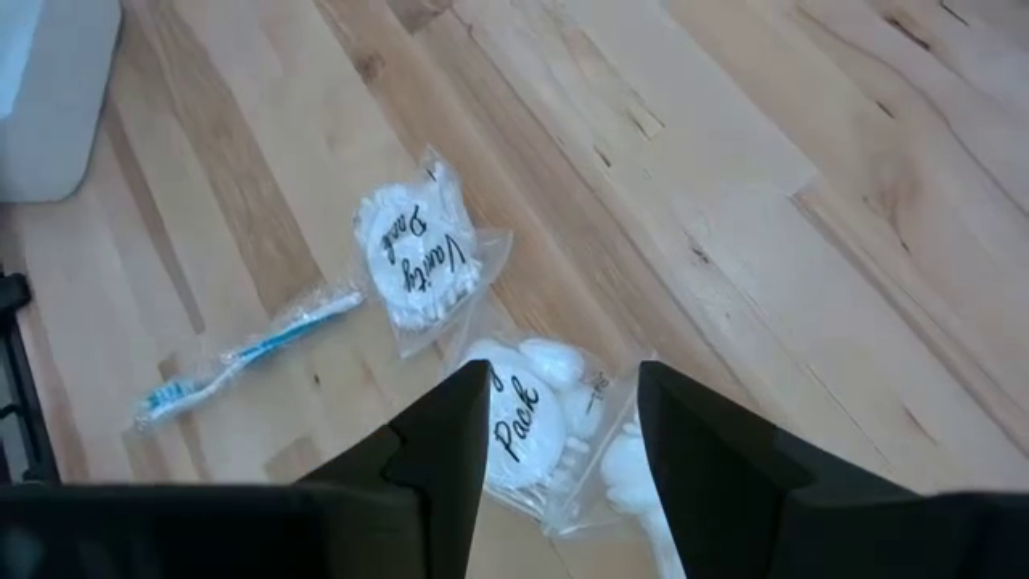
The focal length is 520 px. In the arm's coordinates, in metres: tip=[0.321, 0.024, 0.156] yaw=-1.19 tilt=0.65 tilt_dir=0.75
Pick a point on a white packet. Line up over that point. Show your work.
White packet: at (434, 259)
Where the gripper would land: (621, 402)
Offset right in the image ≈ -0.094 m
Offset up in the image ≈ 0.075 m
Image right, in the arm's axes = (cos(yaw), sin(yaw)) = (cos(-1.19), sin(-1.19)) = (0.372, -0.928)
Image up, in the arm's axes = (-sin(yaw), cos(yaw)) = (0.928, 0.372)
Move = offset right * image right + offset up * image up = -0.094 * (0.372, -0.928) + 0.075 * (0.928, 0.372) = (0.035, 0.115) m
Goal = tip + move = (0.321, 0.024) + (0.035, 0.115) = (0.356, 0.139) m
Length of the move = sqrt(0.035^2 + 0.115^2) = 0.120 m
Lined up before the move (within 0.02 m)? 0.120 >= 0.02, so no
